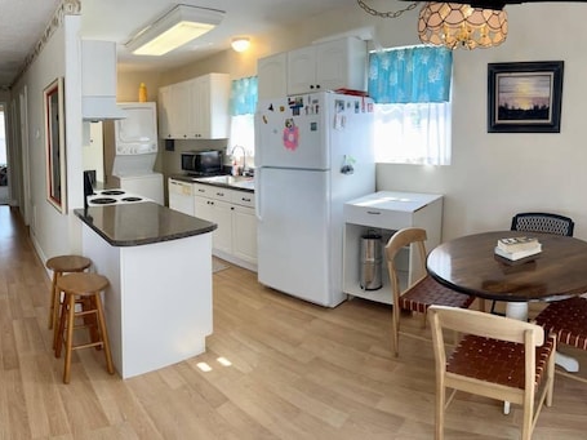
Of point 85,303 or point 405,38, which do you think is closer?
point 85,303

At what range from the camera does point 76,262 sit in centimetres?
334

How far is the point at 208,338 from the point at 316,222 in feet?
3.94

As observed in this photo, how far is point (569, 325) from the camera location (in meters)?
2.61

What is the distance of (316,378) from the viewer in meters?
2.90

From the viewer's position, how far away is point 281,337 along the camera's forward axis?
3474 mm

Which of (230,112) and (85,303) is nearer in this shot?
(85,303)

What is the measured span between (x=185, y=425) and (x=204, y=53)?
5103mm

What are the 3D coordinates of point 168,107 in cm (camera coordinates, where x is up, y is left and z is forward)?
(162, 181, 717)

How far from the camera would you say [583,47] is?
139 inches

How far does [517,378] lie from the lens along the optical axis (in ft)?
6.80

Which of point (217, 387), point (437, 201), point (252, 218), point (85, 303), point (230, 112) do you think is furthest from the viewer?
point (230, 112)

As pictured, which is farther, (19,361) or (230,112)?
(230,112)

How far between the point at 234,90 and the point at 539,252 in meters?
4.30

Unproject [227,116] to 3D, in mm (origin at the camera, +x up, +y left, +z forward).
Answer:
(1302, 832, 6274)

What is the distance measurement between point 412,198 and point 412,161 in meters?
0.39

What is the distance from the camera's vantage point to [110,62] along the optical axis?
3.59m

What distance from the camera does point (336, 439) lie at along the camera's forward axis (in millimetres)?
2330

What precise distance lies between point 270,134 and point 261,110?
9.6 inches

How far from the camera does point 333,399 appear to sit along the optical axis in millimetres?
2678

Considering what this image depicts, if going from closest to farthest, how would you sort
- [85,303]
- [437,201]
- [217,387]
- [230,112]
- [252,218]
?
[217,387], [85,303], [437,201], [252,218], [230,112]

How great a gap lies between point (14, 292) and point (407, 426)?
363 centimetres

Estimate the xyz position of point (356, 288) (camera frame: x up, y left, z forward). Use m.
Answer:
(-0.56, -0.51, 4.06)
